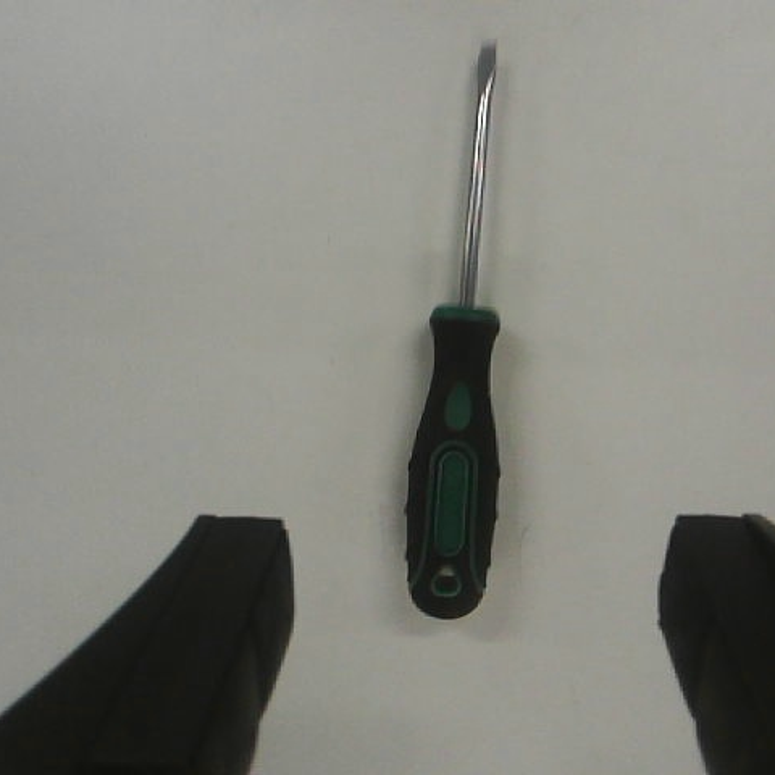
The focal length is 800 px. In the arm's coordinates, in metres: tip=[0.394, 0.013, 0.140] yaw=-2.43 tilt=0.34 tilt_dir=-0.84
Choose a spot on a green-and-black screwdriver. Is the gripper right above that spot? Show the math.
Green-and-black screwdriver: pixel (452, 469)
Spot straight below the gripper: (475, 436)
Error right in the image ≈ -0.007 m
Error up in the image ≈ -0.011 m
Image right, in the arm's axes = (cos(yaw), sin(yaw)) = (cos(-2.43), sin(-2.43)) = (-0.757, -0.653)
Image up, in the arm's axes = (-sin(yaw), cos(yaw)) = (0.653, -0.757)
Move = error right * image right + error up * image up = -0.007 * (-0.757, -0.653) + (-0.011) * (0.653, -0.757) = (-0.002, 0.013) m
Goal = tip + move = (0.394, 0.013) + (-0.002, 0.013) = (0.392, 0.026) m
Length of the move = sqrt((-0.002)^2 + 0.013^2) = 0.013 m
Lined up (within 0.02 m)? 0.013 < 0.02, so yes
